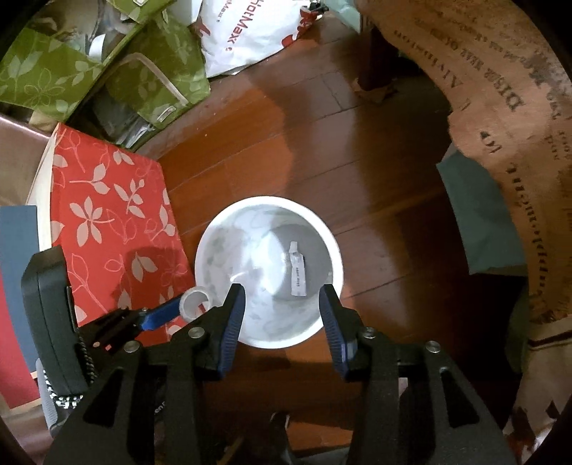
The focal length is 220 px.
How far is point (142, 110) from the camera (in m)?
0.419
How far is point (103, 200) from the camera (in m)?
0.288
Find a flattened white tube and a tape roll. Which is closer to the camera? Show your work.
Flattened white tube: at (297, 267), depth ~ 40.5 cm
Tape roll: at (194, 302), depth ~ 18.9 cm
Comparison: 18.9 < 40.5
Answer: tape roll
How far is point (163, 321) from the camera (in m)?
0.165
